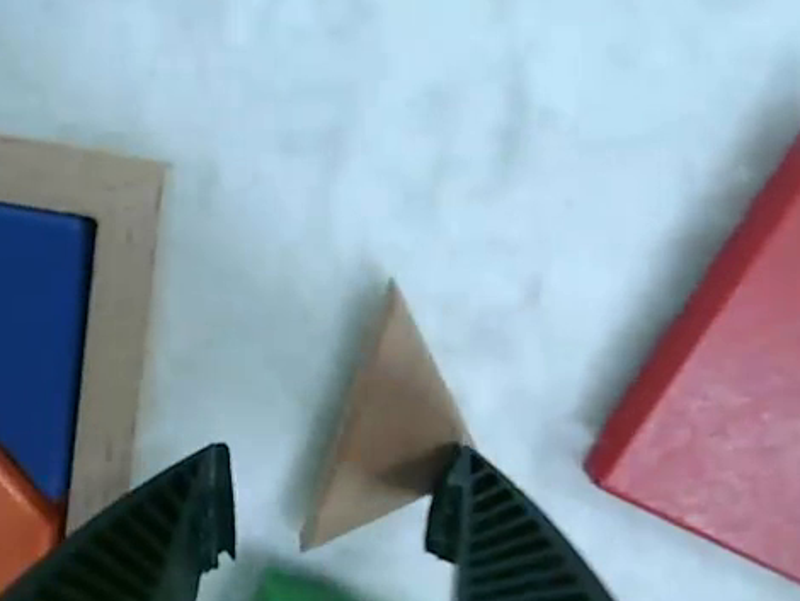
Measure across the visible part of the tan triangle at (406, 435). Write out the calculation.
Real size ≈ 1.8 cm
Endpoints: (339, 413), (448, 449)
Size in the image = √((448 − 339)² + (449 − 413)²) = 115 px
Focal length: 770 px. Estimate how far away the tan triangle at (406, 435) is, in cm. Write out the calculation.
Depth = focal length × real size / size in the image = 770 × 1.8 / 115 = 12.1 cm
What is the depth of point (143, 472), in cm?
13.2
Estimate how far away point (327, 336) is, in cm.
12.3
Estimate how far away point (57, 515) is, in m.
0.128
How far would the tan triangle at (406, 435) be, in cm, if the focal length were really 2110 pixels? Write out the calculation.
Depth = focal length × real size / size in the image = 2110 × 1.8 / 115 = 33.0 cm
